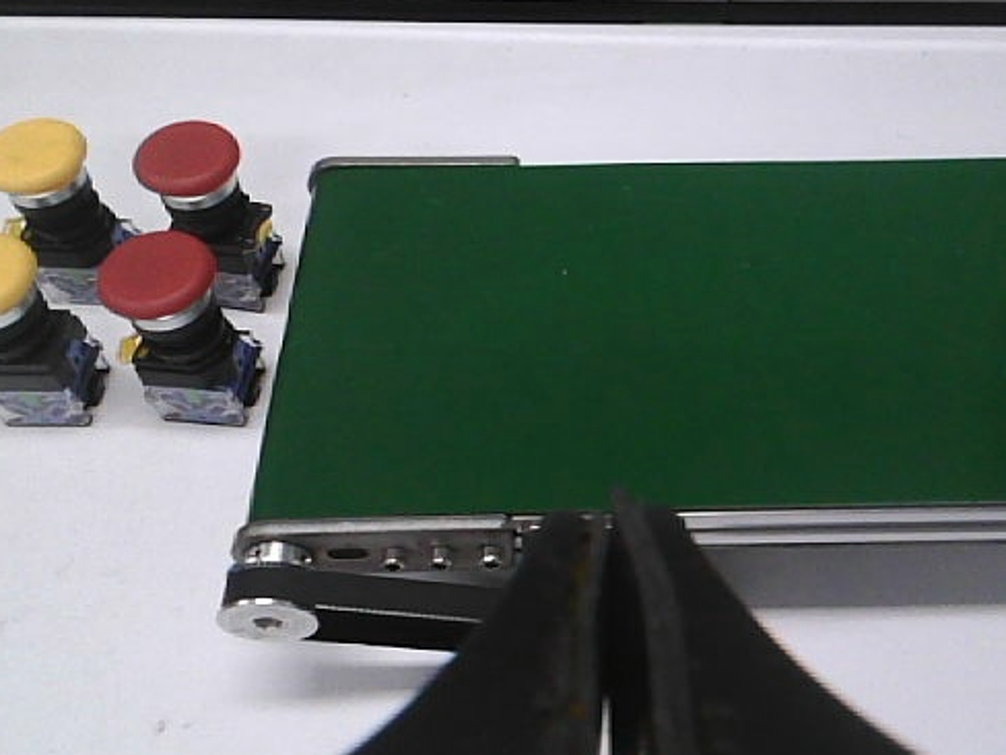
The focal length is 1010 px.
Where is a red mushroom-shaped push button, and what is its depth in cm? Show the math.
Position in the image: (186, 161)
Endpoints: (135, 159), (238, 159)
Size in pixels = 238 - 135 = 103 px
Real size ~ 3.7 cm
Distance = focal length * real size / size in pixels = 1010 * 3.7 / 103 = 36.3 cm
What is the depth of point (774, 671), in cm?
8.0
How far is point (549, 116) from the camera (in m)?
0.512
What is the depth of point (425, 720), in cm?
7.2
